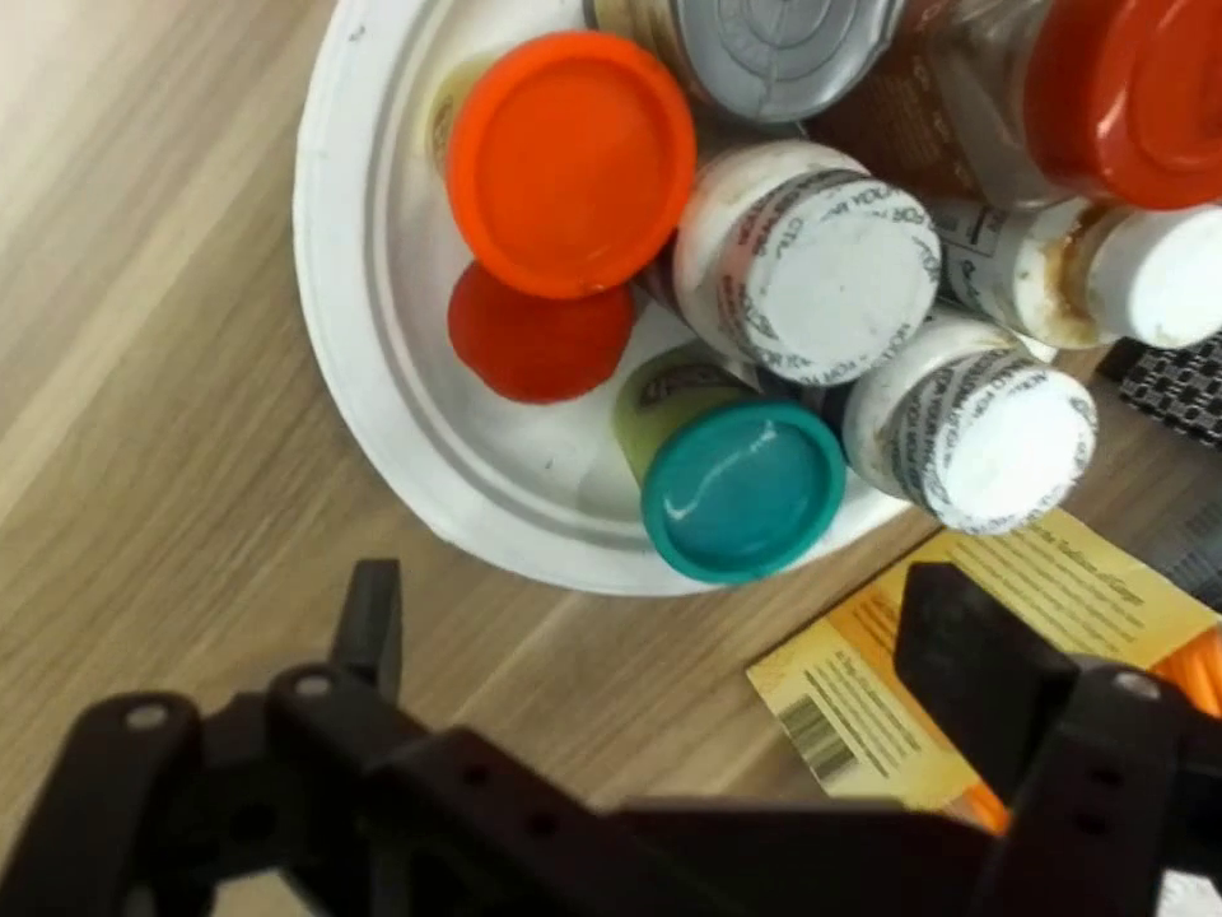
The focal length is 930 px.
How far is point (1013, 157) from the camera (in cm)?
16.4
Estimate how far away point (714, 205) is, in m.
0.184
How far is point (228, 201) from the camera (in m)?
0.230
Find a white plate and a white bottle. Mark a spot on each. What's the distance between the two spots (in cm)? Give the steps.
White plate: at (504, 469), depth ≈ 26.3 cm
White bottle: at (810, 250), depth ≈ 17.0 cm
Offset in the image plane ≈ 6.7 cm
Depth offset = 26.3 - 17.0 = 9.3 cm
Total distance = √(offset in the image plane² + depth offset²) = √(6.7² + 9.3²) = 11.5 cm
